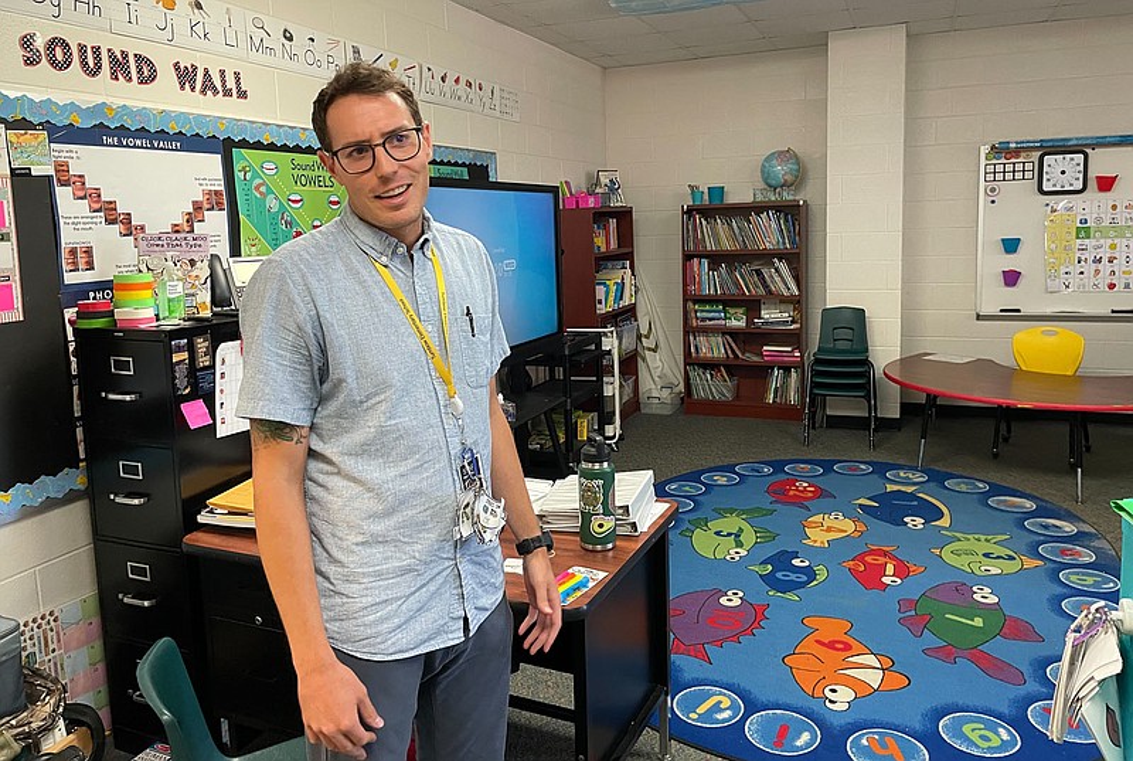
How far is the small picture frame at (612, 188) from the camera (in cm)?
674.2
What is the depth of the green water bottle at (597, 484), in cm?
216.0
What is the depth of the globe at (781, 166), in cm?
655.1
